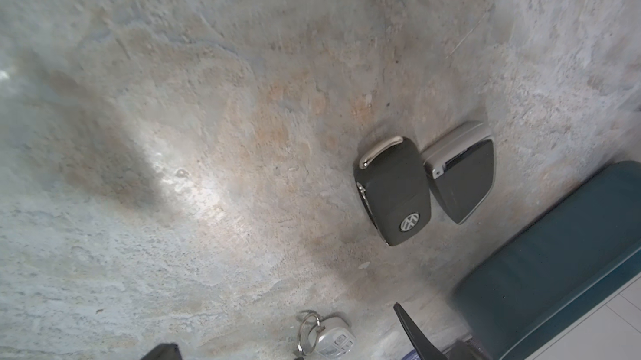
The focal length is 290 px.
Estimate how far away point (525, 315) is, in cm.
24.5
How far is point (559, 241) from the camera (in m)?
0.263
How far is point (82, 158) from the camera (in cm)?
8.9
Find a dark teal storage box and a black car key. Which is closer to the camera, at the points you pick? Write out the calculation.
Dark teal storage box: at (606, 231), depth ≈ 24.7 cm
Black car key: at (390, 175), depth ≈ 13.3 cm
Depths: 13.3 < 24.7
Closer to the camera: black car key
